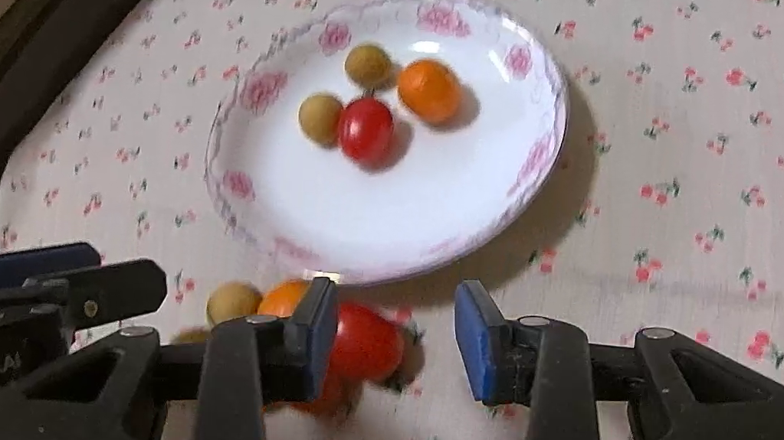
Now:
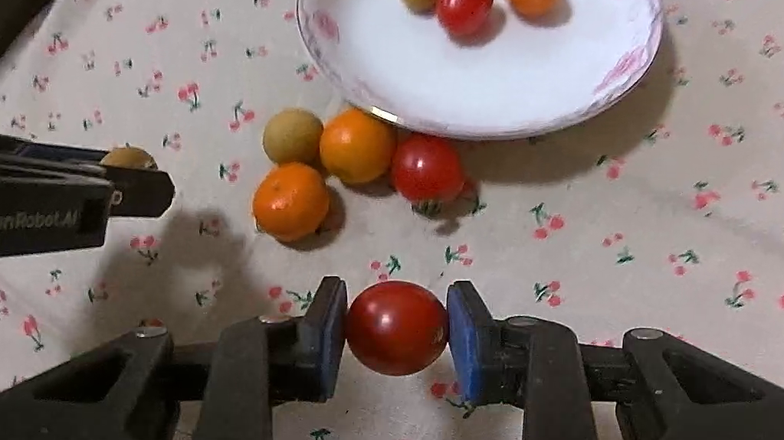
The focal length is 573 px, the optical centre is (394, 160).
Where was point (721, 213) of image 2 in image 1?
[667, 280]
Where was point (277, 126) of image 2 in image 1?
[220, 301]
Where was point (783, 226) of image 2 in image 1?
[736, 272]
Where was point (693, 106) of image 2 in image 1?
[620, 172]
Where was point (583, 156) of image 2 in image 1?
[513, 258]
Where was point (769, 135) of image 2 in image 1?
[706, 178]
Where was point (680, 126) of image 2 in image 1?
[609, 198]
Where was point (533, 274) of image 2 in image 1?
hidden
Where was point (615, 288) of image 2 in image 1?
hidden
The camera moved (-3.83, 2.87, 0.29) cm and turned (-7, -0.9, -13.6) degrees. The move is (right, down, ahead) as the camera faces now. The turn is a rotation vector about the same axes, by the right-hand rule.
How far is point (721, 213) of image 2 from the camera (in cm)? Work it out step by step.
Match in image 1: (667, 280)
Lens distortion: too large to triangulate
Estimated depth ≈ 23.5 cm
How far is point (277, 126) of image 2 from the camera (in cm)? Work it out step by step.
Match in image 1: (220, 301)
Lens distortion: too large to triangulate
Estimated depth ≈ 26.3 cm
